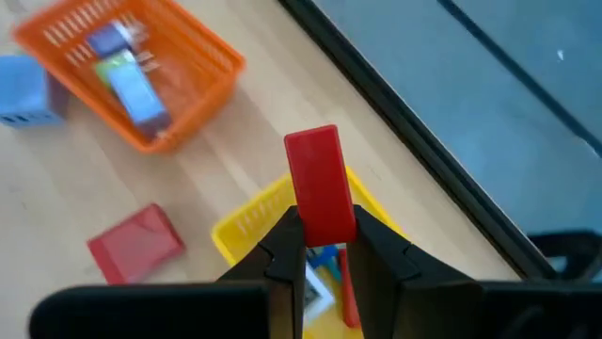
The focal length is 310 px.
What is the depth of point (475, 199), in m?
0.29
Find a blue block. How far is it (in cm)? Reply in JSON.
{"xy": [34, 95], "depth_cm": 25.7}
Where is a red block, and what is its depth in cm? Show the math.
Location: (134, 246)
Opposite edges: (121, 222), (150, 271)
Size in pixels = √((150 - 121)² + (271 - 222)²) = 57 px
Real size ≈ 4.4 cm
Depth = focal length · real size / size in pixels = 310 · 4.4 / 57 = 23.9 cm
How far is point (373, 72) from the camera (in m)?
0.32
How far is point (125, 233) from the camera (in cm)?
23.5
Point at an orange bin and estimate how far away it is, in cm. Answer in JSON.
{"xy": [198, 64], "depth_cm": 30.9}
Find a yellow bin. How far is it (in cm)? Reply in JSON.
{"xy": [237, 234], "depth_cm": 24.5}
